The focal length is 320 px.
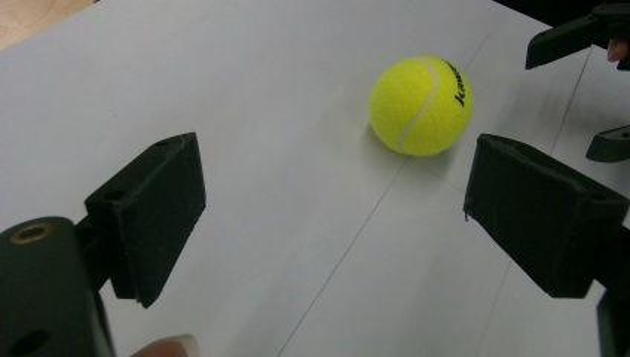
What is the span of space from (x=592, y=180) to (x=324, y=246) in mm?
150

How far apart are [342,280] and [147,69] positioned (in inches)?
8.66

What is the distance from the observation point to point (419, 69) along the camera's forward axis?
0.20 metres

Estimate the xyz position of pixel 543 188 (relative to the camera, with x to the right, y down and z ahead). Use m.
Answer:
(0.052, 0.002, 0.072)

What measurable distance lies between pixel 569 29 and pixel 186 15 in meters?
0.30

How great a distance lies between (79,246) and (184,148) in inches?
1.40

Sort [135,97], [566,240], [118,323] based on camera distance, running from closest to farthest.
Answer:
[566,240] < [118,323] < [135,97]

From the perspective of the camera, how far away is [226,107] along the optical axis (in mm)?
246

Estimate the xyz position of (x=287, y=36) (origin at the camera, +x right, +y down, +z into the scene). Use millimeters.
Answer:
(-24, -130, 294)

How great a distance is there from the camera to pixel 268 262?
0.19 m

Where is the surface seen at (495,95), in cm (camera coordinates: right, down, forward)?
(16.4, -7.4, 28.7)

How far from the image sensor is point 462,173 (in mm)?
243

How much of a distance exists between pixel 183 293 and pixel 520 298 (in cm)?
20.4

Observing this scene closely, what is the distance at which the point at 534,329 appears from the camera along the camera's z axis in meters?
0.19

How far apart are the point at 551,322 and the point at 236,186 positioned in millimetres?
214

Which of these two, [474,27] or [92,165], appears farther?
[474,27]

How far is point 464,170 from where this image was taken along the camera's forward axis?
0.800 feet

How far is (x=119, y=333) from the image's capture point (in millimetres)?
165

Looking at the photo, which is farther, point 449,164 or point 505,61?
point 505,61

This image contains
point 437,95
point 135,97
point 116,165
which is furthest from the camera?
point 135,97

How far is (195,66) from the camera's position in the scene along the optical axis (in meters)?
0.26

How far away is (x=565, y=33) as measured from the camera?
0.21 meters
